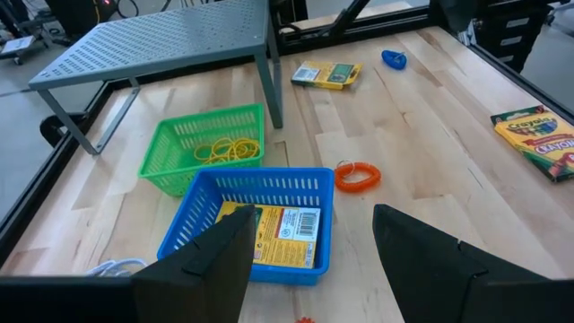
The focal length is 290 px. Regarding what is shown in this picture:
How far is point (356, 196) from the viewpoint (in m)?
0.338

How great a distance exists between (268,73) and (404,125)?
0.672 ft

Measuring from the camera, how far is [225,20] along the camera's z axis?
43.5cm

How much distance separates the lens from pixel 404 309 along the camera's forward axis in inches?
3.31

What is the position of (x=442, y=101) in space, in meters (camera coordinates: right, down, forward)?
(0.233, -0.095, 0.438)

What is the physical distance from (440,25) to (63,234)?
0.767 meters

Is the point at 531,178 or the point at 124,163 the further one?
the point at 124,163

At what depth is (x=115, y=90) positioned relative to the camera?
63.3cm

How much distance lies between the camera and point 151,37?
0.433 m

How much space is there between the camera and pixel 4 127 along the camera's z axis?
2.481m

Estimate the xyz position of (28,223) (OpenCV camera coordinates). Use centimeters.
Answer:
(-35.1, 8.0, 38.6)

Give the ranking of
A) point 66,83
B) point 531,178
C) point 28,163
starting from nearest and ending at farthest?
point 531,178 < point 66,83 < point 28,163

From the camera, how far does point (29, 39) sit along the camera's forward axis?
355.0 cm

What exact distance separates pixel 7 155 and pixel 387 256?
300.6 centimetres

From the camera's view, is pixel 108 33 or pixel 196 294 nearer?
pixel 196 294

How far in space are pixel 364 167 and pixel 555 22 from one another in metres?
3.212

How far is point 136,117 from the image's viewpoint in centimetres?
54.3

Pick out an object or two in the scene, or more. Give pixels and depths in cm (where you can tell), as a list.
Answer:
- blue rectangular plastic basket (256, 223)
- red rubber band (358, 176)
- green plastic basket (206, 146): 43.1 cm
- crayon box (274, 235): 30.2 cm
